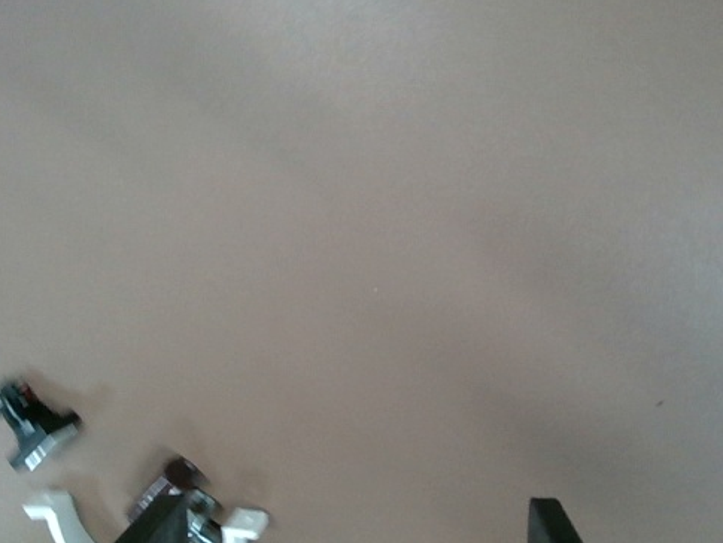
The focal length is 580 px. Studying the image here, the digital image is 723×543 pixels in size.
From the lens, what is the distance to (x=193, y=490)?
445mm

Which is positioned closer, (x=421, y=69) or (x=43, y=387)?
(x=421, y=69)

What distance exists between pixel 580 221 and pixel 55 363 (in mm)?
396

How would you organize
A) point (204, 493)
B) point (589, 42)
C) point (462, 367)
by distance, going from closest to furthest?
point (589, 42) < point (462, 367) < point (204, 493)

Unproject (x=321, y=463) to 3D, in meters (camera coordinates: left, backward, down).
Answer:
(0.030, -0.428, 0.144)

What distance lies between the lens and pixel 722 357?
352mm

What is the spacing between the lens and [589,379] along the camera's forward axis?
0.372m

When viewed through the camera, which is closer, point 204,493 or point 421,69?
point 421,69

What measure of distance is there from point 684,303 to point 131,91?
1.231 ft

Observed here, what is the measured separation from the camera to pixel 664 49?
0.318 metres

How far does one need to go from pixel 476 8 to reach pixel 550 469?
30.3 cm

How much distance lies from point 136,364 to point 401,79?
0.280 meters

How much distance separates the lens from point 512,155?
0.348 meters

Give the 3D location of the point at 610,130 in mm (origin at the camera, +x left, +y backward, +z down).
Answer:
(-145, -333, -82)

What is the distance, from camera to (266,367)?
1.368 ft

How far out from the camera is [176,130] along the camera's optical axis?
0.385 metres

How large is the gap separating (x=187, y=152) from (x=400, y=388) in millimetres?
212

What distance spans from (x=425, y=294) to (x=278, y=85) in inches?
6.29

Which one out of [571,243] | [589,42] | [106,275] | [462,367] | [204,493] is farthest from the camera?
[204,493]

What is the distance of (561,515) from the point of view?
5.08 inches

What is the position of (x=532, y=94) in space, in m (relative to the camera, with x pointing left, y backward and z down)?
(-0.100, -0.337, -0.102)

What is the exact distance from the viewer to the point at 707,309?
34.7 cm

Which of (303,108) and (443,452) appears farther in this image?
(443,452)
